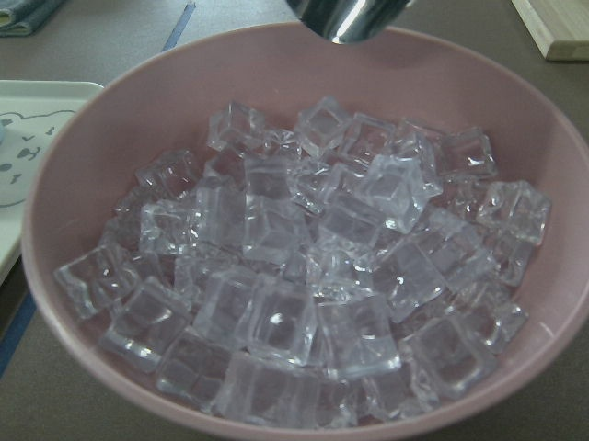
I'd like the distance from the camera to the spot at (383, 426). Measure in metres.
0.096

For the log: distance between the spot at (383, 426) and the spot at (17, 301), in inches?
8.6

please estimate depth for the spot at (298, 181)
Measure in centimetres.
20.2

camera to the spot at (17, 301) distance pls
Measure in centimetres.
23.2

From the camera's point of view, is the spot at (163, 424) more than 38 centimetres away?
No

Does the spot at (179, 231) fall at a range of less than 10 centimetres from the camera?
No

